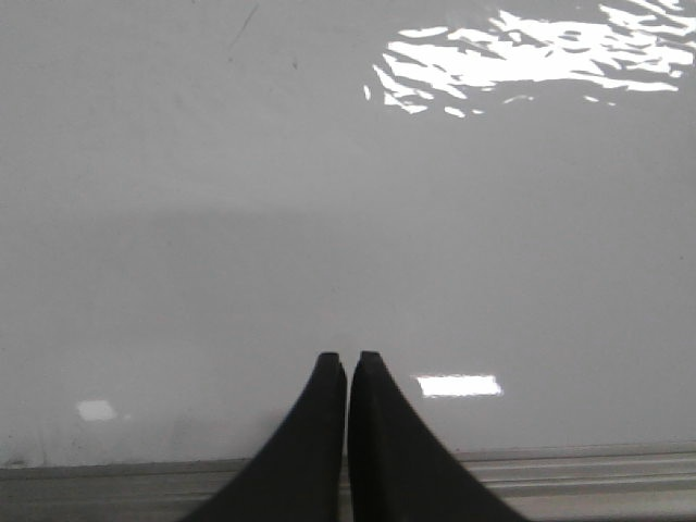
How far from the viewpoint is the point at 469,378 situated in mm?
144

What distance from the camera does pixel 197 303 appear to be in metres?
0.147

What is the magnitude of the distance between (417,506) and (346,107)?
115 millimetres

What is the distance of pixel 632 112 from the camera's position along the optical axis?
152 mm

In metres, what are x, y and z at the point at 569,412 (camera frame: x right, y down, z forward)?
(0.058, 0.046, 0.141)

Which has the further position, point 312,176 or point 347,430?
point 312,176

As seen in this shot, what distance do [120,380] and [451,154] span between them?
0.110 meters

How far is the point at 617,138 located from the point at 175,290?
13.1cm

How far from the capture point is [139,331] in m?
0.146

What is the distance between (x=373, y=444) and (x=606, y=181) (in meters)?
0.109

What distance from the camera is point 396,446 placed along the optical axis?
0.075m

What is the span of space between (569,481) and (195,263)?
111 mm

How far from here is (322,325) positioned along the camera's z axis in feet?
0.480

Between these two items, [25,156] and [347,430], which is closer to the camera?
[347,430]

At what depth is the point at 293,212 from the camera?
150 mm

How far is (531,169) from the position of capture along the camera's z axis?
0.496 feet

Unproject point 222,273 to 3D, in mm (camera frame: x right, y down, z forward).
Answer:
(-35, 10, 148)

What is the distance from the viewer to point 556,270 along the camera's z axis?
14.8 centimetres

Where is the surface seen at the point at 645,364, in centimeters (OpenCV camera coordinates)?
(7.9, 3.4, 14.3)

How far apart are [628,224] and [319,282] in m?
0.087
